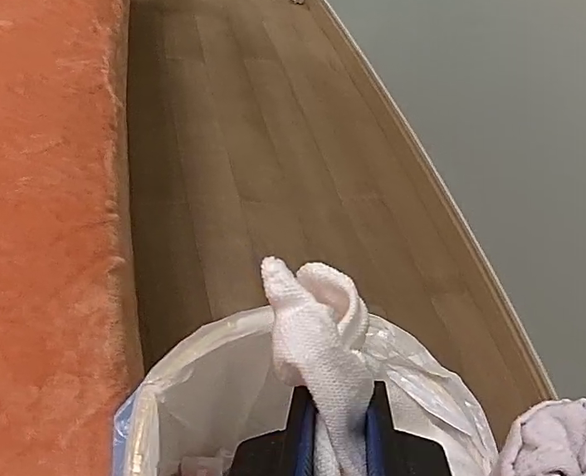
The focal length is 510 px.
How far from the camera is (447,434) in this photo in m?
0.356

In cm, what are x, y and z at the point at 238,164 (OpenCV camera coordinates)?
(-13.2, -17.9, 122.9)

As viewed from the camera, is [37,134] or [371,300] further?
[371,300]

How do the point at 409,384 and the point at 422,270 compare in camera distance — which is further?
the point at 422,270

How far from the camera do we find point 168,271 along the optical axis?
0.990 m

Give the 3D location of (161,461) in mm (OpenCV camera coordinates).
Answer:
(-84, 137, 291)

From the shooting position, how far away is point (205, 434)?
0.411 metres

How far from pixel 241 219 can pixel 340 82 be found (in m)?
0.697

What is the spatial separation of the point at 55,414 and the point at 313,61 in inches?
59.41

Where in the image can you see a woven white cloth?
(329, 355)

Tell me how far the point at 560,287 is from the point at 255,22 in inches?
53.70

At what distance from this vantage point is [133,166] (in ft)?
3.748

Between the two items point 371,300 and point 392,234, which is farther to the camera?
point 392,234

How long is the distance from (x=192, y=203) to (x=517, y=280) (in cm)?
73.0

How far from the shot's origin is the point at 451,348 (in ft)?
3.393

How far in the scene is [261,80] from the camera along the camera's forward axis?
148.4 cm

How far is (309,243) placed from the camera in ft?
3.684

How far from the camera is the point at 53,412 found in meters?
0.314
